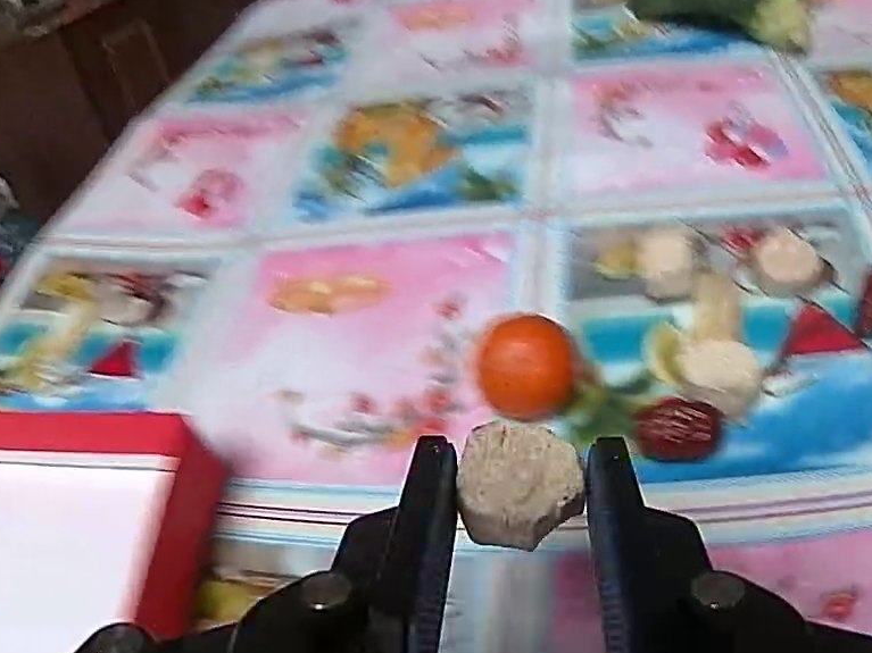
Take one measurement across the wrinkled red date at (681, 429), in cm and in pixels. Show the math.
Actual span ~ 2.6 cm
Endpoints: (636, 429), (721, 429)
Apparent span = 721 - 636 = 85 px
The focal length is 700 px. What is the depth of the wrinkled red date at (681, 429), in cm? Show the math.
Depth = focal length * actual span / apparent span = 700 * 2.6 / 85 = 21.4 cm
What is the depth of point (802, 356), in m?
0.231
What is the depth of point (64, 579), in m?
0.183
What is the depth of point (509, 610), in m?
0.179
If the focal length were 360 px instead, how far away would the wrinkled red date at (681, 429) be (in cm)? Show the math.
Depth = focal length * actual span / apparent span = 360 * 2.6 / 85 = 11.0 cm
